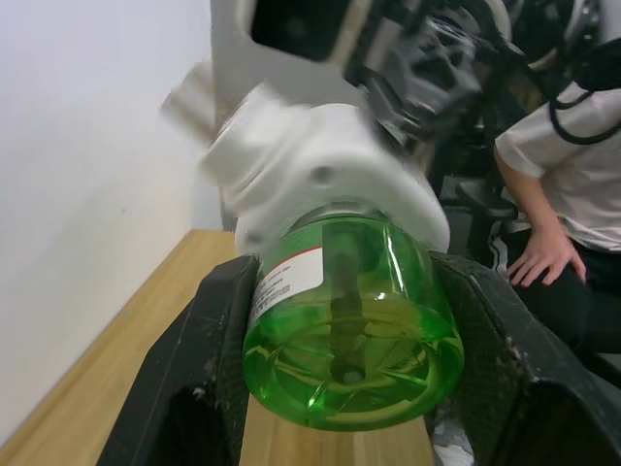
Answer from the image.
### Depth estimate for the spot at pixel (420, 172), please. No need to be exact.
Close to 0.10 meters.

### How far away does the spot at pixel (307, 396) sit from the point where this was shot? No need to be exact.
Around 0.08 meters.

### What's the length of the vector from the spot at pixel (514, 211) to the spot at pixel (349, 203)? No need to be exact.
Somewhere around 0.90 meters.

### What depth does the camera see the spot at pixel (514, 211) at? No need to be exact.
It's roughly 0.87 meters from the lens.

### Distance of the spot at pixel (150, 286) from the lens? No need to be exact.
0.47 meters, roughly.

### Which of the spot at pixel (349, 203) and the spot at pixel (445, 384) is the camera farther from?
I'd go with the spot at pixel (349, 203).

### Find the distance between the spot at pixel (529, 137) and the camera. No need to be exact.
The depth is 0.81 meters.

